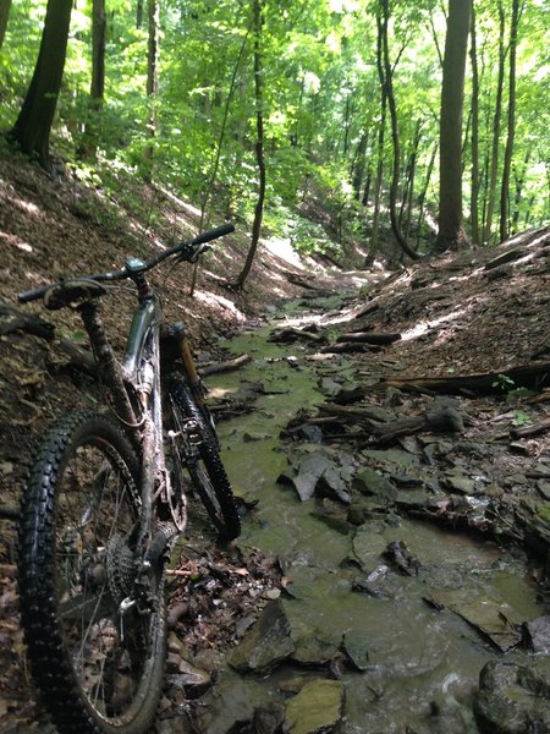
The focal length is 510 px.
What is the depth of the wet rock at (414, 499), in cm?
392.4
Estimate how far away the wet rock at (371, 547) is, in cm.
344.2
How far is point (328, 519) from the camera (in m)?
3.815
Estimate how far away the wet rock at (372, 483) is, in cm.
412.3
